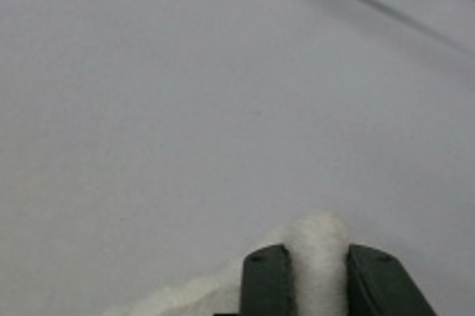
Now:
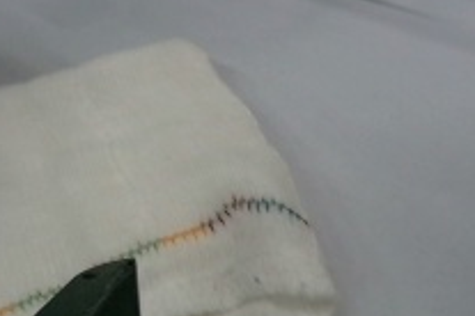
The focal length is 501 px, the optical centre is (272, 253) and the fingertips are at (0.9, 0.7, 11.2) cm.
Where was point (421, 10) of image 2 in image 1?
[451, 36]
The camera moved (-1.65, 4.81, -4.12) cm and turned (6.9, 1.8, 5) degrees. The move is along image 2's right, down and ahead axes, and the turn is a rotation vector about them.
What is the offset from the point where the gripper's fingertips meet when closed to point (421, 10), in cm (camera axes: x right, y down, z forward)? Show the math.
Same point in image 1: (451, 36)
Lens distortion: small
Without the rotation = (451, 36) rotated by (-6.9, -1.8, -5) degrees = (410, 93)
Shift in y = 93 − 10 = 83 px
Pixels from centre = 93 − 253 = -160 px
Depth = (focal length × move down − pixels from centre × move ahead) ÷ shift = (501 × 4.81 − (-160) × (-4.12)) ÷ 83 = (2409.81 − 659.2) ÷ 83 = 1750.61 ÷ 83 = 21.1 cm
Right of the camera ≈ 6.3 cm
Down from the camera ≈ -10.4 cm
Offset = (right, down, depth) − fingertips = (6.3, -10.4, 21.1) − (0.9, 0.7, 11.2) = (5.4, -11.1, 9.9) cm
Between the fingers? no
